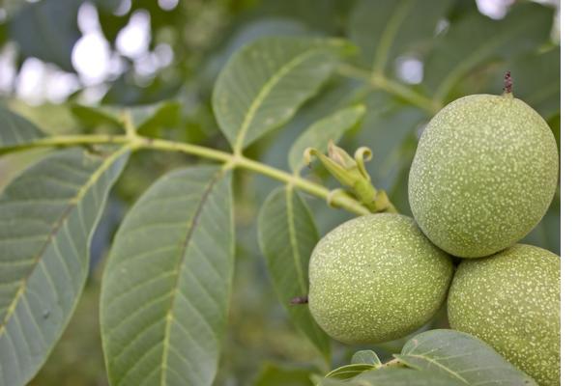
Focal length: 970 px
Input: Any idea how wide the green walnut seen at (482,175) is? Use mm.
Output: 47
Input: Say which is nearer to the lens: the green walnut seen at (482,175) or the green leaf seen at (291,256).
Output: green walnut
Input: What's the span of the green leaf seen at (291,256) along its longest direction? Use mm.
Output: 62
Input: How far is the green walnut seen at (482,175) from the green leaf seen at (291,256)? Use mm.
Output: 90
